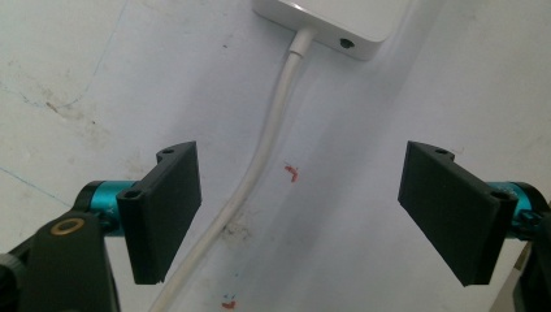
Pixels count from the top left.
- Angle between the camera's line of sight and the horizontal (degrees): 85
